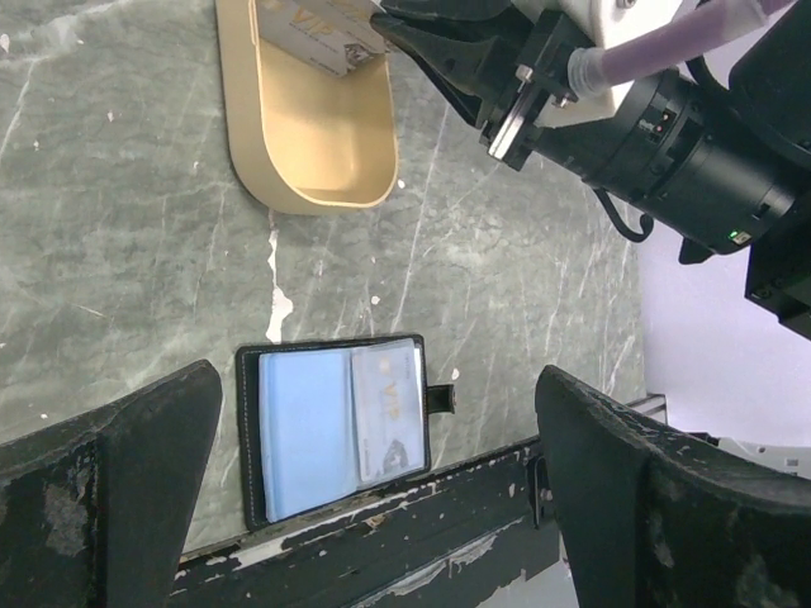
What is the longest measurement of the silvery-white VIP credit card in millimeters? 95 mm
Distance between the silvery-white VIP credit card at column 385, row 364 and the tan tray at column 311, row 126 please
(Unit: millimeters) 167 mm
